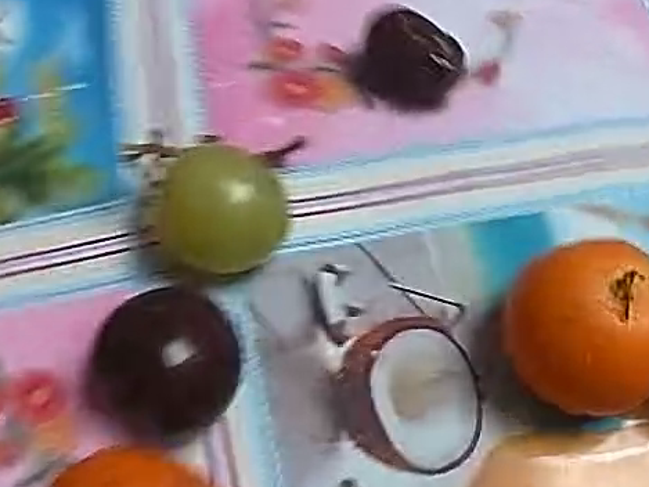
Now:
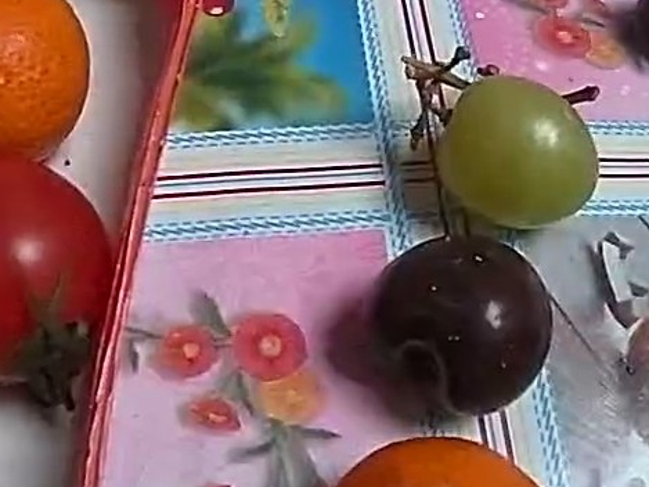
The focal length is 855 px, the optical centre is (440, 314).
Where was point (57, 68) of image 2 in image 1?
out of view
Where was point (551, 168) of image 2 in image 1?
[239, 220]
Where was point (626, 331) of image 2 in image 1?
[339, 349]
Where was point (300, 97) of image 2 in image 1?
[67, 185]
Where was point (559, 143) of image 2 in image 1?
[250, 197]
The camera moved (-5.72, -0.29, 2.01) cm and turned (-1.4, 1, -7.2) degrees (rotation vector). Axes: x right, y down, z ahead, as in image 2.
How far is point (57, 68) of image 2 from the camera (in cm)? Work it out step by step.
Match in image 1: out of view, so can't triangulate
Estimated depth ≈ 12.2 cm
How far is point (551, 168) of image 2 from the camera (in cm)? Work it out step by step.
Match in image 1: (239, 220)
Lens distortion: small
Without the rotation = (239, 220) rotated by (1.4, -1, 7.2) degrees = (237, 173)
Parallax in x = 237 - 551 = -314 px
Pixels from centre = 237 - 440 = -203 px
Depth = (focal length * move right - pixels from centre * move ahead) / parallax = (855 * (-5.72) - (-203) * 2.01) / (-314) = (-4890.6 - (-408.03)) / (-314) = -4482.57 / (-314) = 14.3 cm
